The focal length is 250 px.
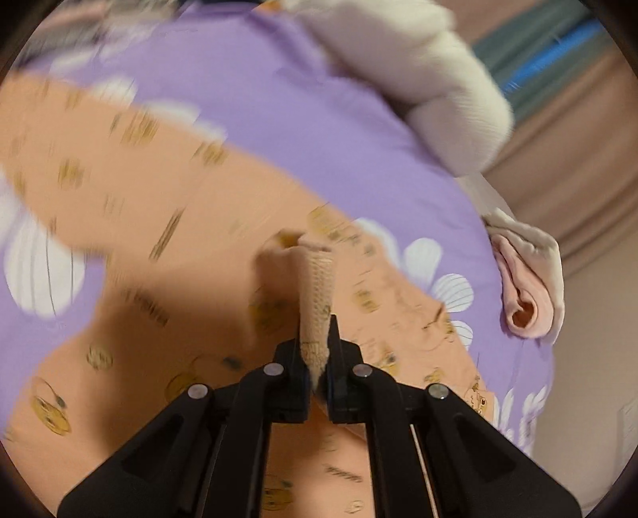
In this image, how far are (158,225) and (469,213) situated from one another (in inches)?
14.87

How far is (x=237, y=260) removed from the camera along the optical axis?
126mm

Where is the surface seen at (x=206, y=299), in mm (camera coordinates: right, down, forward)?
(-54, 19, 107)

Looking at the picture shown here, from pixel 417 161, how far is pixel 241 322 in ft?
0.980

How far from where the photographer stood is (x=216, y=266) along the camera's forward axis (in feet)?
0.386

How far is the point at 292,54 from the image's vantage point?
0.857ft

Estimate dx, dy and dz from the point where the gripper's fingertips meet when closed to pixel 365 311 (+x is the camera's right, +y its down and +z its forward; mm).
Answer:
(30, -1, 31)

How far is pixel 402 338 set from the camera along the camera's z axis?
0.547 ft

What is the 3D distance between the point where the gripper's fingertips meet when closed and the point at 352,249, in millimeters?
73

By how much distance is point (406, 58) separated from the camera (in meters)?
0.224

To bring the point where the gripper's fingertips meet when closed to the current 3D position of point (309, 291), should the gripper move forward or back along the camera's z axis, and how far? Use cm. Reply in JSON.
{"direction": "back", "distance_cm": 3.8}

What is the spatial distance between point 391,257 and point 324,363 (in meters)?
0.165

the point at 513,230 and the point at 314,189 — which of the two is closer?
the point at 314,189

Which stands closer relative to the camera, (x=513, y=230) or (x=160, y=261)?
(x=160, y=261)

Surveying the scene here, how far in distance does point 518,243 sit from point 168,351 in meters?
0.529

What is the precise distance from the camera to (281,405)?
66 millimetres

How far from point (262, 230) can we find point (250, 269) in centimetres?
2.9

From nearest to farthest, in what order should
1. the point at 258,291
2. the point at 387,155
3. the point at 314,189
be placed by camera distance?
the point at 258,291, the point at 314,189, the point at 387,155

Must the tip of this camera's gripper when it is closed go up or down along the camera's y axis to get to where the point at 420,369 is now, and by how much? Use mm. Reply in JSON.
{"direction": "down", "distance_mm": 47}

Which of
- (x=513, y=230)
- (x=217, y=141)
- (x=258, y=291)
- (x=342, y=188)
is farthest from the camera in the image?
(x=513, y=230)

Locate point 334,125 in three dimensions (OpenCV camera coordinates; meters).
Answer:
(0.018, -0.164, 0.268)

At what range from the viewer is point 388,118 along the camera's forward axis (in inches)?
11.18

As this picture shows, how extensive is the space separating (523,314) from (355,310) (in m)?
0.343

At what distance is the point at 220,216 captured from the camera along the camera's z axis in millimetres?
133

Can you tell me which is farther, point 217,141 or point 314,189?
point 314,189

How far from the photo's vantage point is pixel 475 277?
0.293 m

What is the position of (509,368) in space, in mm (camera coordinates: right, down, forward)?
(292, 169, 264)
